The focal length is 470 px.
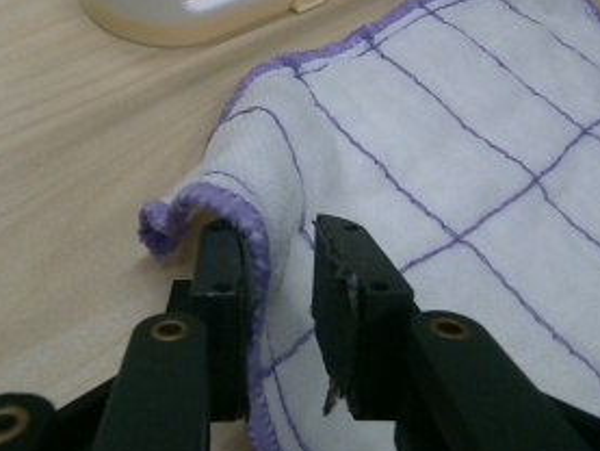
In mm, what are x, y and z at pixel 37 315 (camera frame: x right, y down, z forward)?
(-66, 23, 111)

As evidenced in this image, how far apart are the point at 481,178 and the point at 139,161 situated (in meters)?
0.119

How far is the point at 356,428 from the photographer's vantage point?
10.4 cm

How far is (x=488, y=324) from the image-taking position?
14.5 centimetres

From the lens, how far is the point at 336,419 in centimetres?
10.6

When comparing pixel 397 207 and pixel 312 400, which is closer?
pixel 312 400

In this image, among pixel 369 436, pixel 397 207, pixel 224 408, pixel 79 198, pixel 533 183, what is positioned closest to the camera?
pixel 224 408

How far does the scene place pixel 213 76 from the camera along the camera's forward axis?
6.62 inches

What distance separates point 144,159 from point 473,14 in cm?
17.4

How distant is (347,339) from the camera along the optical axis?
0.079 metres

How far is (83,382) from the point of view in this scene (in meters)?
0.107

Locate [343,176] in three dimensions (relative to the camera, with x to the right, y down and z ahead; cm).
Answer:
(1.4, -1.6, 15.9)

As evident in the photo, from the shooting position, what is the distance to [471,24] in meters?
0.225

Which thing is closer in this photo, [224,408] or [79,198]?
[224,408]

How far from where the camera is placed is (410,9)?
0.715 ft

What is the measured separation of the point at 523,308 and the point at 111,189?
12.9 centimetres

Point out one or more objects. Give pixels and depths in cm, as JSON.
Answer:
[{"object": "cloth", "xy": [486, 146], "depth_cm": 18.4}]

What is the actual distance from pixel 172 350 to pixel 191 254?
6.1cm
